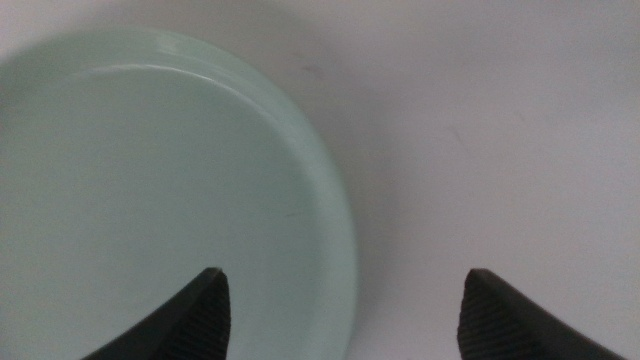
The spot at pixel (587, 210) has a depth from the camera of 7.0 in.
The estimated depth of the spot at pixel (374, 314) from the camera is 7.2 in.
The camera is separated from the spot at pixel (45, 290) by 7.5 in.
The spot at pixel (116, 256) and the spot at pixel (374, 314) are 4.3 in apart.
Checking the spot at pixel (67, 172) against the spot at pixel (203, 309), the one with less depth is the spot at pixel (203, 309).
